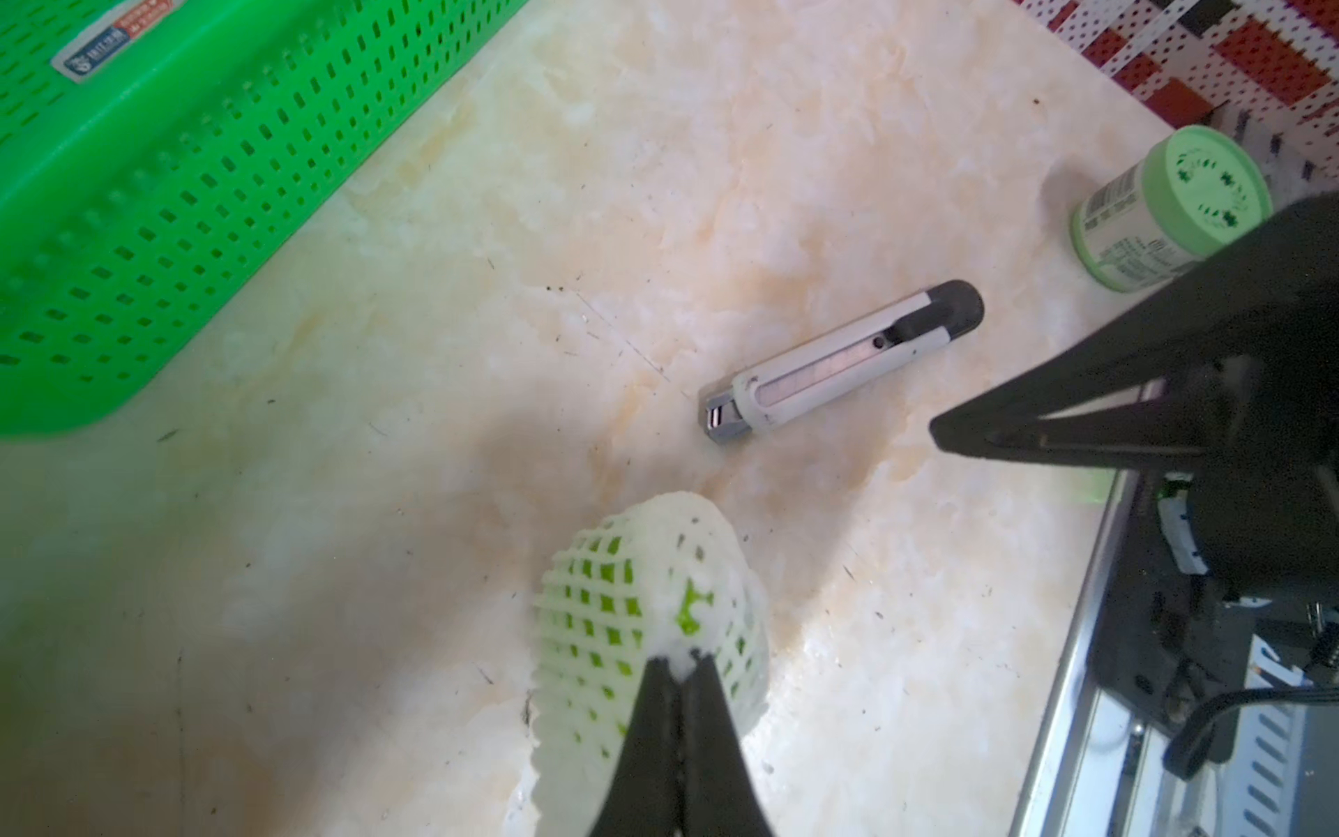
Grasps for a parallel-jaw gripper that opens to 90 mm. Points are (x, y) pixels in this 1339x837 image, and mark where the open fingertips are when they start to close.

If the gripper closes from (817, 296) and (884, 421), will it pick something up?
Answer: Yes

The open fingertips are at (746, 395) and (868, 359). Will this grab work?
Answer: No

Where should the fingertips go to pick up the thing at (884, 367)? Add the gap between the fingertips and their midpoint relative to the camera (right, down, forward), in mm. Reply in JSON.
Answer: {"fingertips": [[824, 312], [871, 407]], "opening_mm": 49, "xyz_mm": [84, -25, 233]}

